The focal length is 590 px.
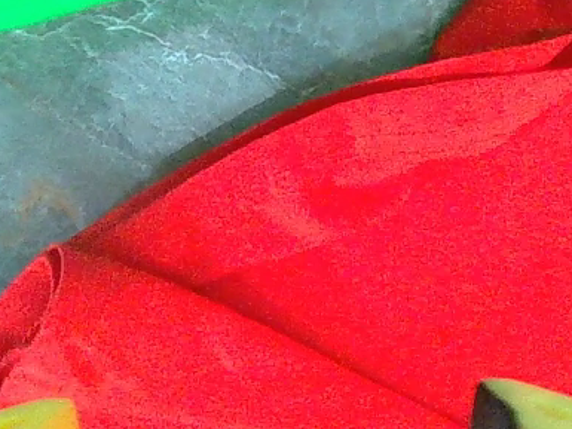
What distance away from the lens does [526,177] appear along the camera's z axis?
229 mm

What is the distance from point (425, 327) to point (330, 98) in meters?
0.104

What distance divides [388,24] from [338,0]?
20 mm

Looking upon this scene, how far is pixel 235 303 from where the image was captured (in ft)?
0.636

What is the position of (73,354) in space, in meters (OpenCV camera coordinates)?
(-0.055, 0.036, 0.151)

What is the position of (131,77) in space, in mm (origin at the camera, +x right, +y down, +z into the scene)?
(-46, -40, 170)

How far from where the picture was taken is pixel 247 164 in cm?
16.2

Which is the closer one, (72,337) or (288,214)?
(72,337)

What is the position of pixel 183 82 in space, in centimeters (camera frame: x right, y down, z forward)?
(-3.1, -4.0, 17.5)

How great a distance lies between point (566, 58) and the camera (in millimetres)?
168

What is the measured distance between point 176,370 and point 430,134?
9.9 cm

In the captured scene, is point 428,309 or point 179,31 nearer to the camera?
point 179,31

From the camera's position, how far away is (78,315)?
148 mm

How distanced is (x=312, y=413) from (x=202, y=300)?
0.183 ft

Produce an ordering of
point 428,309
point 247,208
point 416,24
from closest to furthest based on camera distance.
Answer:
point 247,208
point 416,24
point 428,309

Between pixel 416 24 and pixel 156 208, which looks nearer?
pixel 156 208

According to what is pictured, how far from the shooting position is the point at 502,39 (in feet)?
0.658

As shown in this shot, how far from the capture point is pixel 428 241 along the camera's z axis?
0.218 metres

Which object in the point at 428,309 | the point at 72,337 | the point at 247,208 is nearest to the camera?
the point at 72,337

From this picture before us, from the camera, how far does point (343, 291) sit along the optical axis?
208 millimetres

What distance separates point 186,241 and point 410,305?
95 mm

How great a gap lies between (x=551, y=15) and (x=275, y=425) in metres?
0.167

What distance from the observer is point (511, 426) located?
79 mm
